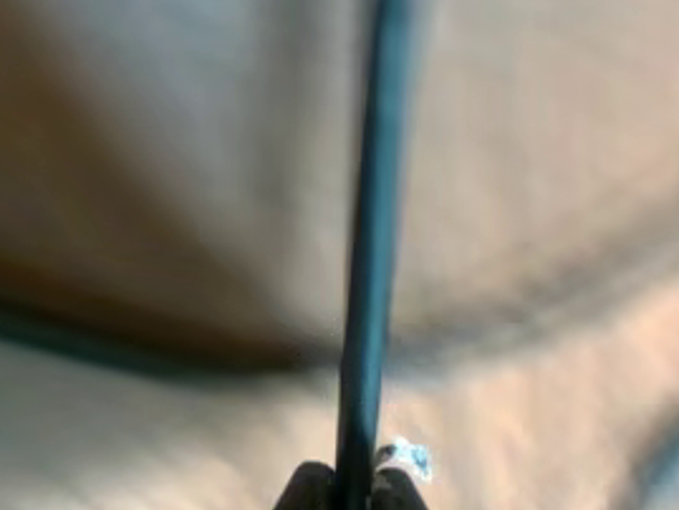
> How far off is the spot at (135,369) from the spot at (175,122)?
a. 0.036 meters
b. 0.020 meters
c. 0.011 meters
a. 0.036 meters
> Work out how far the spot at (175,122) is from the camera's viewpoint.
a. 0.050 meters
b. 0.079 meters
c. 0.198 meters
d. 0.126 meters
b. 0.079 meters
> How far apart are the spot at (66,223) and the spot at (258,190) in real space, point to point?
0.021 meters
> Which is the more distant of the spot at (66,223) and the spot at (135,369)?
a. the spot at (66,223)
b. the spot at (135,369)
b. the spot at (135,369)
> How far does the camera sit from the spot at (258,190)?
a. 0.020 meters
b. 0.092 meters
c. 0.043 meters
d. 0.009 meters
b. 0.092 meters
